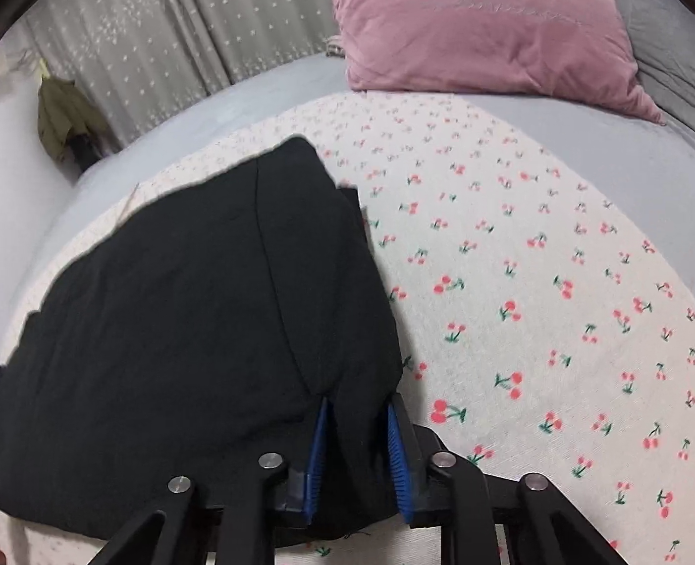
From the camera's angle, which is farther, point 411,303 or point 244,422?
point 411,303

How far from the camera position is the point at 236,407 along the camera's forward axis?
13.0 centimetres

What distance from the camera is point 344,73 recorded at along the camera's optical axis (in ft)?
2.469

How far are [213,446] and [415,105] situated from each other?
20.26 inches

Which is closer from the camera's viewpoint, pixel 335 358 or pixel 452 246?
pixel 335 358

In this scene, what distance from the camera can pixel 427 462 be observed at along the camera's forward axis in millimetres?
71

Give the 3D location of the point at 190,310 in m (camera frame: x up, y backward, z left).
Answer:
(-0.015, -0.175, 0.099)

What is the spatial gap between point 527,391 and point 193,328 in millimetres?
198

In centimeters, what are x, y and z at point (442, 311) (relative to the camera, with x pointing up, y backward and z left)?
(-1.8, -18.8, -6.0)

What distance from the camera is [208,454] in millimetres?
119

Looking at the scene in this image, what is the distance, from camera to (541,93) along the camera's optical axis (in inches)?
16.52

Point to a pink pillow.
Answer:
(480, 35)

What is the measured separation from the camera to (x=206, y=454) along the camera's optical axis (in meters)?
0.119

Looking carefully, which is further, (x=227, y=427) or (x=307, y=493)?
(x=227, y=427)

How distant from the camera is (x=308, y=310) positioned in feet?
0.480

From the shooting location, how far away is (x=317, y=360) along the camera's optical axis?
0.128 metres

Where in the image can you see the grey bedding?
(654,174)

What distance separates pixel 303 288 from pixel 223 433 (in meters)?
0.083

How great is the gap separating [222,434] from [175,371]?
5.3cm
